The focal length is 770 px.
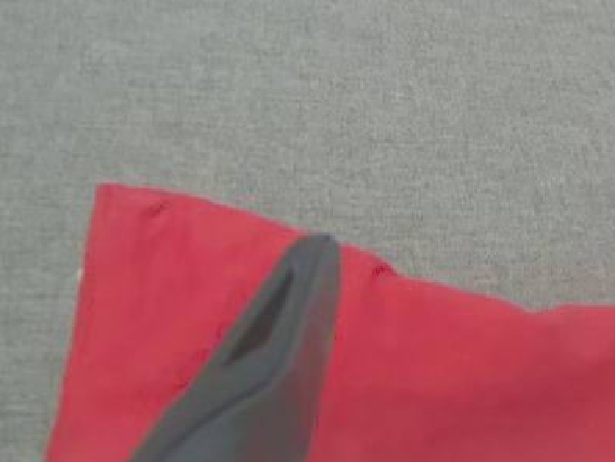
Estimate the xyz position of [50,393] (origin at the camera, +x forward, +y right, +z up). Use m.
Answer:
(0.197, -0.056, -0.037)

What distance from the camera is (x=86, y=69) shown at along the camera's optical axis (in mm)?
266

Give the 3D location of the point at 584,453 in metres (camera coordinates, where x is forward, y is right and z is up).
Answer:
(0.178, 0.065, -0.054)

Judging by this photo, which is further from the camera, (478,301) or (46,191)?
(46,191)

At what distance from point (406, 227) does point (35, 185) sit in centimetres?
10.2

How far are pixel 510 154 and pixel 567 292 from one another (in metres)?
0.06

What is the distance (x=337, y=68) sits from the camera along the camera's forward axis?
0.27 metres

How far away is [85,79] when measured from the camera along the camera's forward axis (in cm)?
26.3

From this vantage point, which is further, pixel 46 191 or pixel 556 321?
pixel 46 191

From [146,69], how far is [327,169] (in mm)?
70

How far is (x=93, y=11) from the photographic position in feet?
0.93

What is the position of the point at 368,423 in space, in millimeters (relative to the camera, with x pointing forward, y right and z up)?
(180, 14, -44)

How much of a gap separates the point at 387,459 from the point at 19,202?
0.402ft

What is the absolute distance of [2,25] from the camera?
277 millimetres

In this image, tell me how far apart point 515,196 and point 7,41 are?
169 millimetres

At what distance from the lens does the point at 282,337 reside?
0.09 meters

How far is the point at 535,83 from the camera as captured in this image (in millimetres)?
271

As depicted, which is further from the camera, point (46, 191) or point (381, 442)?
point (46, 191)

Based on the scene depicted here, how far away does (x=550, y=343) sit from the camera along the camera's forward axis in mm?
183

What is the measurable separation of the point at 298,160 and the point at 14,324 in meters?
0.09

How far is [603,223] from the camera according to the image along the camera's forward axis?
23.2 cm
